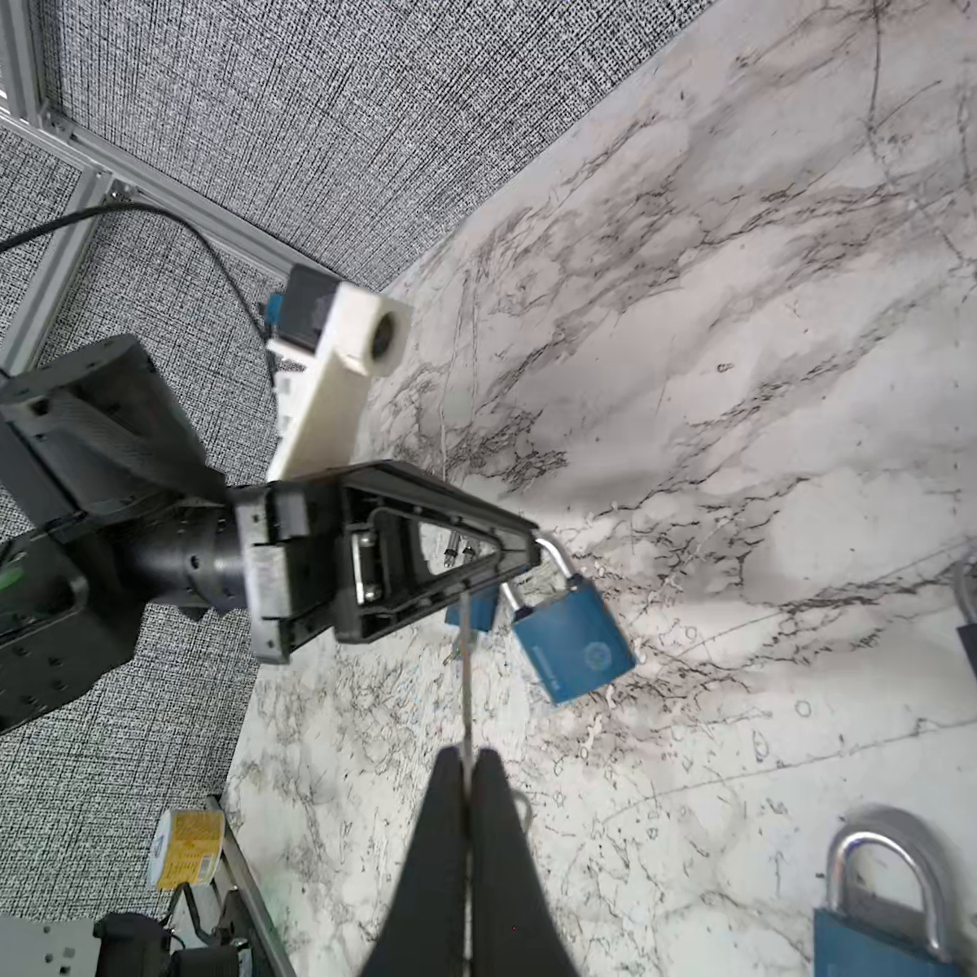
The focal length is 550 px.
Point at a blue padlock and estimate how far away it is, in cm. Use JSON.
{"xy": [571, 639], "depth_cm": 19.3}
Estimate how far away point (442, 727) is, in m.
0.38
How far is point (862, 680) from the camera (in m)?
0.19
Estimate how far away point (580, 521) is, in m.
0.33
